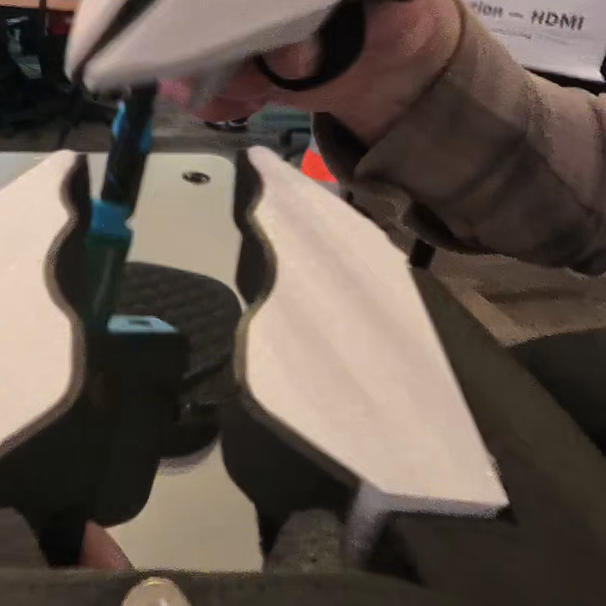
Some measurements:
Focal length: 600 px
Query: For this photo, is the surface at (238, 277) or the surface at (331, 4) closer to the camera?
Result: surface at (238, 277)
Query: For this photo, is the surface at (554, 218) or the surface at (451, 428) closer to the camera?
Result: surface at (451, 428)
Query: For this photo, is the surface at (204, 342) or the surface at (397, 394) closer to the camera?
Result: surface at (397, 394)
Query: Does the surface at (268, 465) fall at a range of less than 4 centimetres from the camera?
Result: No
